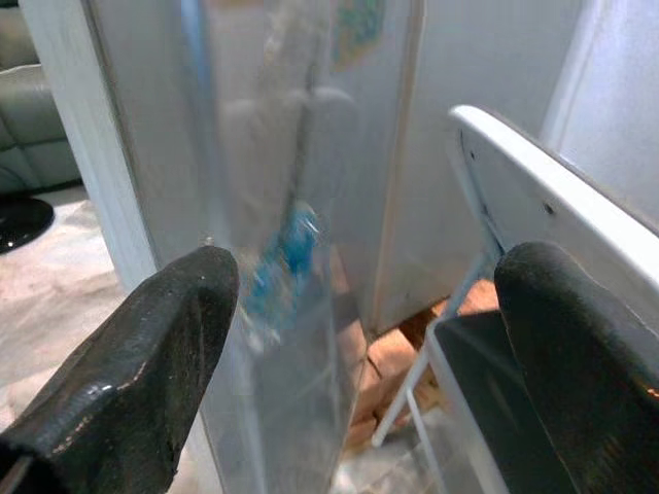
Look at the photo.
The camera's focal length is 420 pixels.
Operator: Distance from camera: which is greater, the point at (483, 425) or the point at (635, 74)?
Robot: The point at (635, 74), it's more distant.
Operator: Distance from camera: which is greater, the point at (477, 210) or the point at (585, 422)?
Robot: The point at (477, 210), it's more distant.
Operator: Distance from camera: which is greater, the point at (48, 283) or the point at (614, 302)?
Robot: The point at (48, 283), it's more distant.
Operator: So how far away from us is the point at (568, 374) in this picture?
Robot: Its depth is about 7.3 centimeters.
Operator: Measure the straight-line distance from the point at (614, 302) to the point at (483, 425).
Robot: That's roughly 46.1 centimeters.
